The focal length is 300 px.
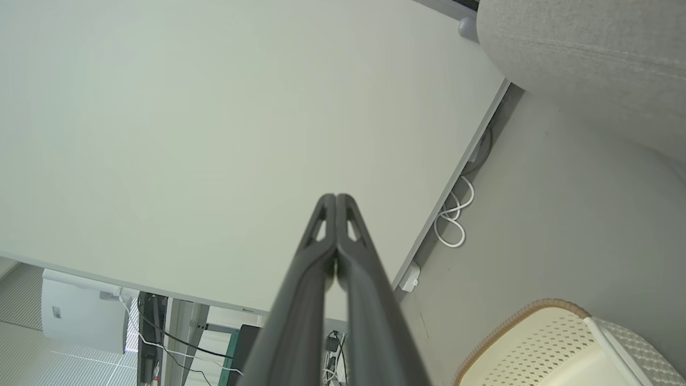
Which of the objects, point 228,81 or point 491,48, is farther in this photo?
point 228,81

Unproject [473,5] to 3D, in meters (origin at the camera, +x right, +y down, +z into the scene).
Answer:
(0.279, -0.401, 0.614)

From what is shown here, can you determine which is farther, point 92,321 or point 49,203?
point 92,321

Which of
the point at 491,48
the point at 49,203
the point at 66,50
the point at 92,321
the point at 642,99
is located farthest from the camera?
the point at 92,321

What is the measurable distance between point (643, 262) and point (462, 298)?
1.309ft

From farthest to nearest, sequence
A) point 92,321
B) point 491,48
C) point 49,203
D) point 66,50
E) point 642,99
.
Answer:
point 92,321 > point 49,203 > point 66,50 > point 491,48 > point 642,99

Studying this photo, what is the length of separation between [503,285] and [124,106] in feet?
3.050

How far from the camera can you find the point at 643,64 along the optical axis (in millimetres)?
175

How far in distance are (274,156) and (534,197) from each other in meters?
0.593

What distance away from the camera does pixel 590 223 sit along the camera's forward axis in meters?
0.498

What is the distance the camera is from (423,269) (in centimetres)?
95.0

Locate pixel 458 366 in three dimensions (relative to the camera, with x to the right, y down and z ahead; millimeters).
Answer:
(273, 412, 697)

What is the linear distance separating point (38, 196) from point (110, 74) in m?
0.406

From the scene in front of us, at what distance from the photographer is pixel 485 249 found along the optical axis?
0.714 meters

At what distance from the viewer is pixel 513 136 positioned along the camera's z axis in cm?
71.8

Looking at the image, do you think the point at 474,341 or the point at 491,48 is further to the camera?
the point at 474,341

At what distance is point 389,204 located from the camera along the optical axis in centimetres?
81.7

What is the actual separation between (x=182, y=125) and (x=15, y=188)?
49.3cm

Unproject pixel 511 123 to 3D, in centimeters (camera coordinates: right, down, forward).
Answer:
(42.2, -17.6, 73.6)

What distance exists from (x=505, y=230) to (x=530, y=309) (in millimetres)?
312

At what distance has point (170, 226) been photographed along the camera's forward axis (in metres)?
0.792

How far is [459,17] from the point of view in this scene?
2.033 ft

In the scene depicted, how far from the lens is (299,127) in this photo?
698 mm
